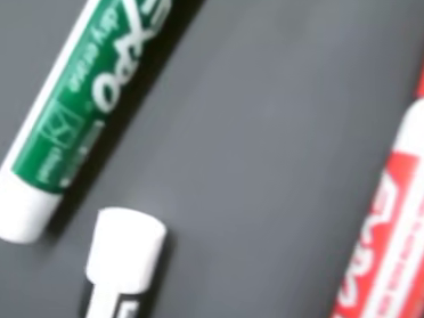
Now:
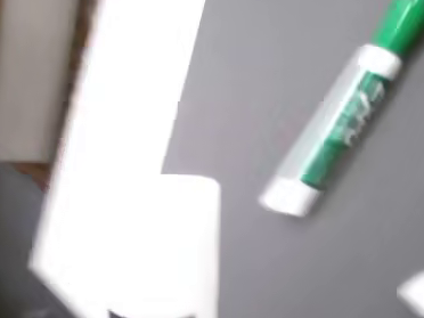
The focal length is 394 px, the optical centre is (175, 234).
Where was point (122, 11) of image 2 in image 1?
out of view
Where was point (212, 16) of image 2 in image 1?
out of view
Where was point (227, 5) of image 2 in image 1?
out of view
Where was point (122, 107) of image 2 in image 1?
out of view
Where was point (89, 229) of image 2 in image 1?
out of view
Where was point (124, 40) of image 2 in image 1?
out of view
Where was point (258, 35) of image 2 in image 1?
out of view
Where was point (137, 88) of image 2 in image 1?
out of view
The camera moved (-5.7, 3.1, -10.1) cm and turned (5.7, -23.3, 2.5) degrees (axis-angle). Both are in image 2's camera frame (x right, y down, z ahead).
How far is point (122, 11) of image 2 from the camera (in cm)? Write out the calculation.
Same point in image 1: out of view, so can't triangulate
Depth ~ 30.1 cm
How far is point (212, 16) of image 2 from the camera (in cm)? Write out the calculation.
Same point in image 1: out of view, so can't triangulate
Depth ~ 25.2 cm
